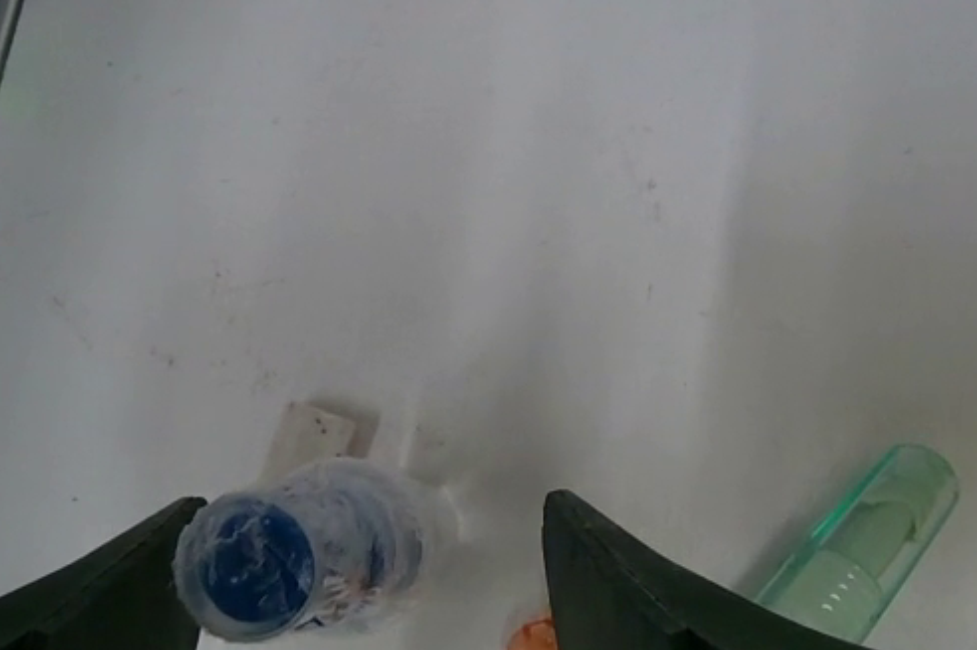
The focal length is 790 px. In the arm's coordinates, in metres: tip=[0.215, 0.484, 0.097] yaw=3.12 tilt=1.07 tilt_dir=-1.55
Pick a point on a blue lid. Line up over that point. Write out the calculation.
Blue lid: pixel (297, 561)
Where the gripper would land: (376, 512)
Error right in the picture ≈ -0.003 m
Error up in the picture ≈ -0.009 m
Picture right, in the arm's axes = (cos(yaw), sin(yaw)) = (cos(3.12), sin(3.12)) = (-1.000, 0.022)
Picture up, in the arm's axes = (-sin(yaw), cos(yaw)) = (-0.022, -1.000)
Move = error right × picture right + error up × picture up = -0.003 × (-1.000, 0.022) + (-0.009) × (-0.022, -1.000) = (0.003, 0.009) m
New position = tip + move = (0.215, 0.484) + (0.003, 0.009) = (0.218, 0.493) m
Length of the move = √(0.003² + 0.009²) = 0.009 m
Lined up before the move (within 0.02 m)? 0.009 < 0.02, so yes
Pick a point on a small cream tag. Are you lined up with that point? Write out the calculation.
Small cream tag: pixel (317, 426)
Where the gripper would land: (376, 512)
Error right in the picture ≈ -0.025 m
Error up in the picture ≈ 0.029 m
Picture right, in the arm's axes = (cos(yaw), sin(yaw)) = (cos(3.12), sin(3.12)) = (-1.000, 0.022)
Picture up, in the arm's axes = (-sin(yaw), cos(yaw)) = (-0.022, -1.000)
Move = error right × picture right + error up × picture up = -0.025 × (-1.000, 0.022) + 0.029 × (-0.022, -1.000) = (0.024, -0.030) m
New position = tip + move = (0.215, 0.484) + (0.024, -0.030) = (0.239, 0.454) m
Length of the move = √(0.024² + (-0.030)²) = 0.038 m
Lined up (within 0.02 m)? 0.038 ≥ 0.02, so no
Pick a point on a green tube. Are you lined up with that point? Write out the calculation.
Green tube: pixel (868, 525)
Where the gripper would land: (376, 512)
Error right in the picture ≈ 0.117 m
Error up in the picture ≈ -0.001 m
Picture right, in the arm's axes = (cos(yaw), sin(yaw)) = (cos(3.12), sin(3.12)) = (-1.000, 0.022)
Picture up, in the arm's axes = (-sin(yaw), cos(yaw)) = (-0.022, -1.000)
Move = error right × picture right + error up × picture up = 0.117 × (-1.000, 0.022) + (-0.001) × (-0.022, -1.000) = (-0.117, 0.004) m
New position = tip + move = (0.215, 0.484) + (-0.117, 0.004) = (0.098, 0.488) m
Length of the move = √((-0.117)² + 0.004²) = 0.117 m
Lined up (within 0.02 m)? 0.117 ≥ 0.02, so no
